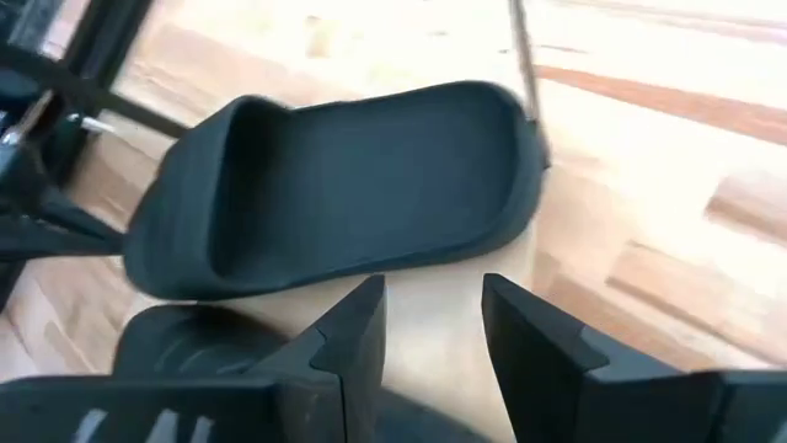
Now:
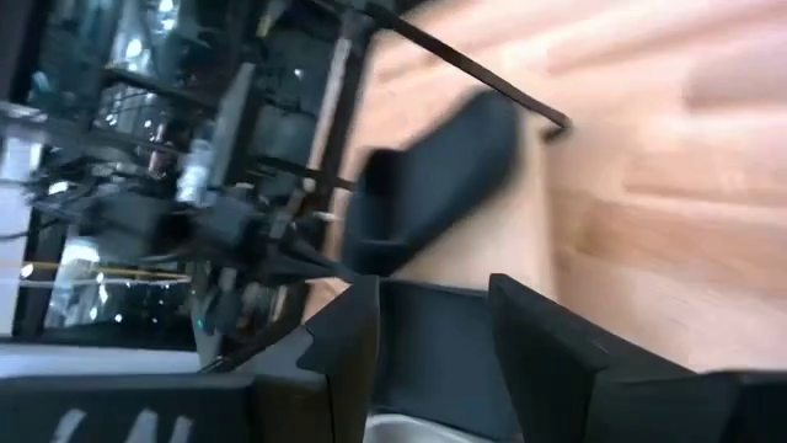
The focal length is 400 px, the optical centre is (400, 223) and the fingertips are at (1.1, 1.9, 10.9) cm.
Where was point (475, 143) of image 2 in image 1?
[457, 152]
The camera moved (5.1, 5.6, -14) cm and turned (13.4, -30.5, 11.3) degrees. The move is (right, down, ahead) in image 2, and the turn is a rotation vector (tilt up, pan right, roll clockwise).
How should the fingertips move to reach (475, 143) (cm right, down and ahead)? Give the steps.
Same point in image 1: (457, 152)
Lens distortion: small
With the camera's turn undone = (457, 152) rotated by (-13.4, 30.5, -11.3) degrees = (704, 205)
Disparity in x = 704 - 475 = 229 px
Pixels from centre = 704 - 400 = 304 px
Depth = (focal length * move right - pixels from centre * move ahead) / disparity = (400 * 5.1 - 304 * (-14)) / 229 = (2040 - (-4256)) / 229 = 6296 / 229 = 27.5 cm
Right of the camera = (x - centre x) * depth / focal length = (475 - 400) * 27.5 / 400 = 5.2 cm
Down from the camera = (y - centre y) * depth / focal length = (143 - 223) * 27.5 / 400 = -5.5 cm
From the fingertips = (right, down, depth) - fingertips = (5.2, -5.5, 27.5) - (1.1, 1.9, 10.9) = (4.1, -7.4, 16.6) cm
Between the fingers? no
